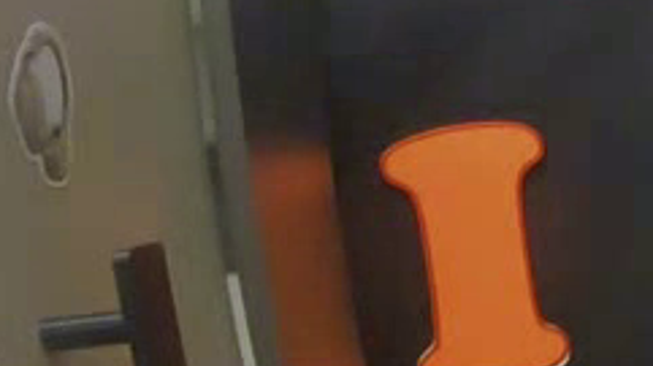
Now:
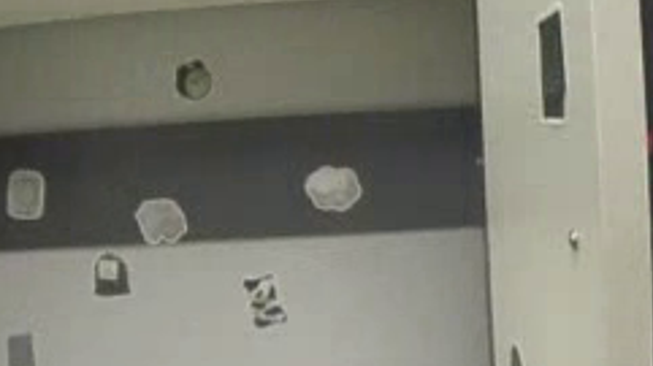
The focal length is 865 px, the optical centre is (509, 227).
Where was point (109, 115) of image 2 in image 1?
out of view
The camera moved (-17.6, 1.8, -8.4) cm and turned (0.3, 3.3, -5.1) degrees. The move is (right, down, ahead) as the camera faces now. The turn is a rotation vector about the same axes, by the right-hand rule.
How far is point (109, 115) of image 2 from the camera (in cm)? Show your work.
Match in image 1: out of view, so can't triangulate
Depth: about 74.9 cm
